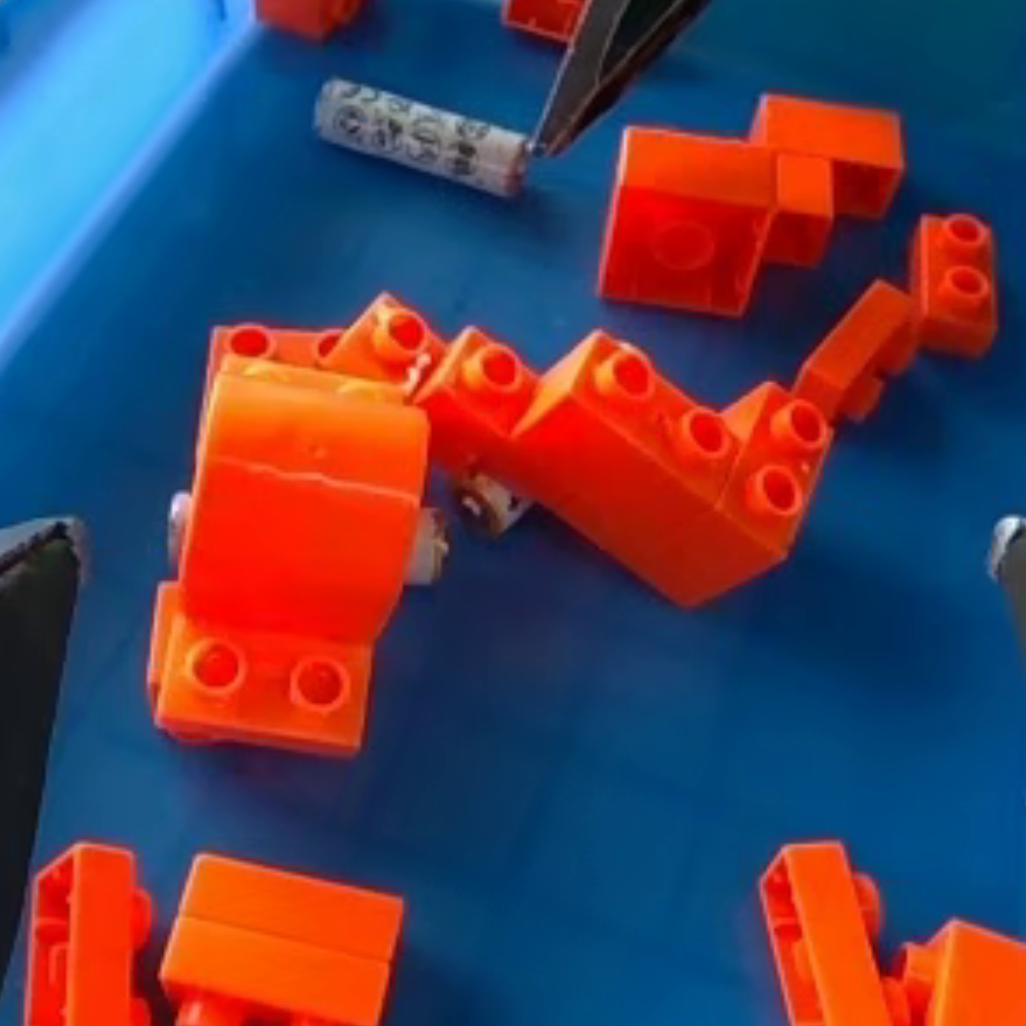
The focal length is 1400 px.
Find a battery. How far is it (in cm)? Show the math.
Location: (379, 124)
Edge pixels: (316, 104), (523, 168)
Size in the image = sqrt((523 - 316)**2 + (168 - 104)**2) = 217 px
True size ~ 4.5 cm
Depth = focal length * true size / size in the image = 1400 * 4.5 / 217 = 29.0 cm
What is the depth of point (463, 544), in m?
0.23
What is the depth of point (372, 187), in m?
0.28
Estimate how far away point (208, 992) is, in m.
0.17
